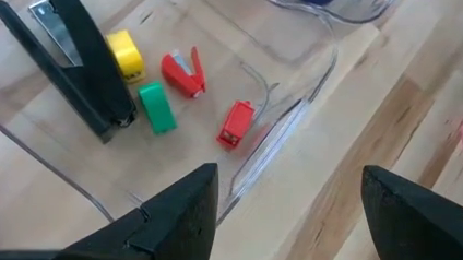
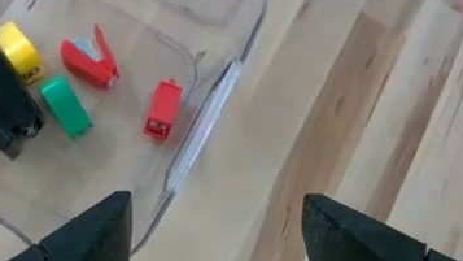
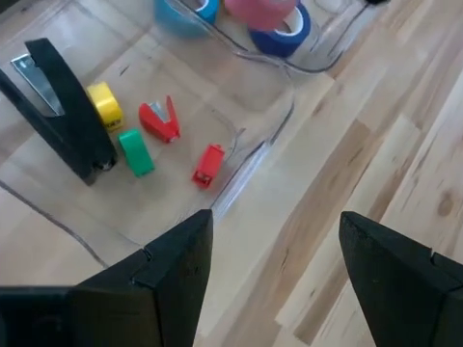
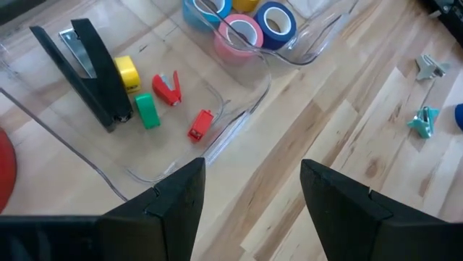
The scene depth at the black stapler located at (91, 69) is 0.245 m.
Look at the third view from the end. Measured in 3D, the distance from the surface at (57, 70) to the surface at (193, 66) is 0.097 m.
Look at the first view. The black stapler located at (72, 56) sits 0.266 m from the camera.
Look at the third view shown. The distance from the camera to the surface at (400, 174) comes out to 0.353 m.
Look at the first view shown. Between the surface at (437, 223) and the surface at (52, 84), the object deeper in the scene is the surface at (52, 84).
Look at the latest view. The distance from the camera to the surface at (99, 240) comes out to 0.036 m.
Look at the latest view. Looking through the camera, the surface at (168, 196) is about 0.069 m away.
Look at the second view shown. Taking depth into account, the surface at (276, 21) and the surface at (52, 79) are 0.175 m apart.
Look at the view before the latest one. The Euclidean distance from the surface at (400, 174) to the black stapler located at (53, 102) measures 0.358 m.
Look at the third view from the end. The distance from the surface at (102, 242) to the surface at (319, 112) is 0.270 m.
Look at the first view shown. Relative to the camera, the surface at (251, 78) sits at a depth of 0.318 m.
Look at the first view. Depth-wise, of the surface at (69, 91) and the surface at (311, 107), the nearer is the surface at (69, 91).
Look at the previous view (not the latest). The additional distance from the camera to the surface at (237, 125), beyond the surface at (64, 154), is 0.076 m.
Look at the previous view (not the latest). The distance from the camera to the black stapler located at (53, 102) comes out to 0.257 m.
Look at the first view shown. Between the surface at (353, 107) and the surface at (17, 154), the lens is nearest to the surface at (17, 154).
